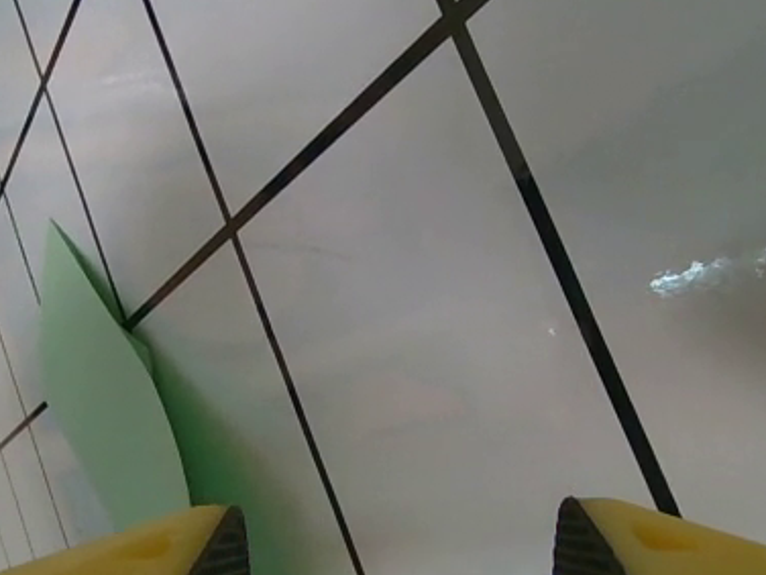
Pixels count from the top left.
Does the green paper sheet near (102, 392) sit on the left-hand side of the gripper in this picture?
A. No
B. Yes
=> B. Yes
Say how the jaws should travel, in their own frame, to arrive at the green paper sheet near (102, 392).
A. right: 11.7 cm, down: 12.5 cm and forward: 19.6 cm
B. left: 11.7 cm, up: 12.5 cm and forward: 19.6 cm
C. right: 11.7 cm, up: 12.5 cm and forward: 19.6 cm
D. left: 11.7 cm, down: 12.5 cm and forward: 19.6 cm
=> D. left: 11.7 cm, down: 12.5 cm and forward: 19.6 cm
